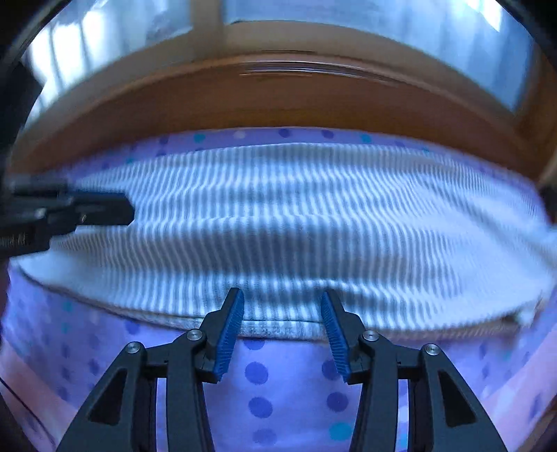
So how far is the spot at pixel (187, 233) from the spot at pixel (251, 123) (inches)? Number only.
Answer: 6.8
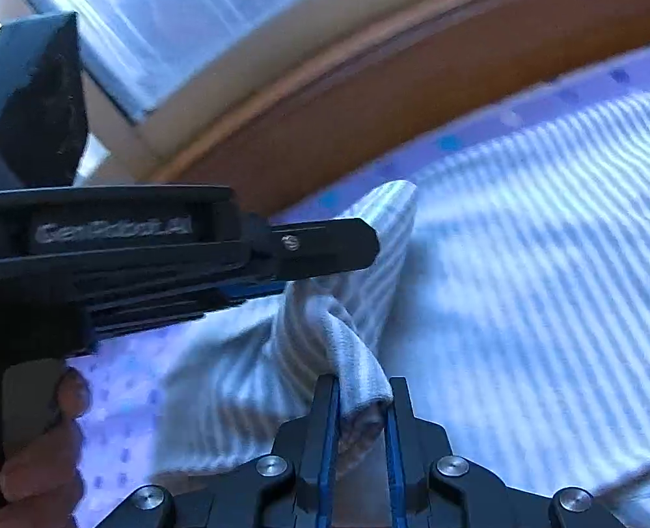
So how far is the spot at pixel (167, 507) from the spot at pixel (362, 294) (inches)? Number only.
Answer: 4.1
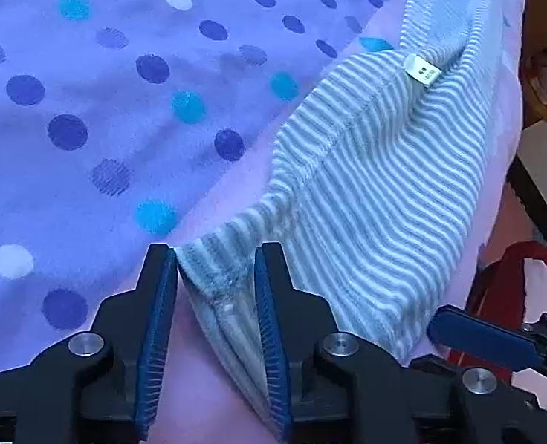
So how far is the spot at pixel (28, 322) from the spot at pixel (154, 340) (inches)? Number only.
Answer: 2.2
